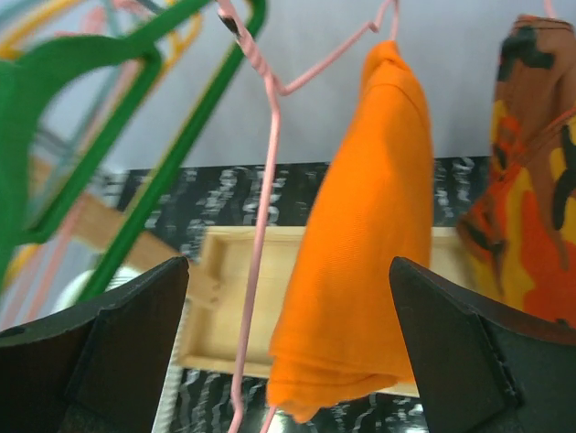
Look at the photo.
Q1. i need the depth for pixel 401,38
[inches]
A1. 17.5 inches

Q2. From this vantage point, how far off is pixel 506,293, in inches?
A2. 13.2 inches

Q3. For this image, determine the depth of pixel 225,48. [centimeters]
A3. 49.3 centimeters

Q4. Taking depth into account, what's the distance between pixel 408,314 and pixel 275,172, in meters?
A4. 0.621 meters

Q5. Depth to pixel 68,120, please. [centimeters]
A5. 71.3 centimeters

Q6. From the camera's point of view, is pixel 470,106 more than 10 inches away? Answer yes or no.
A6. yes

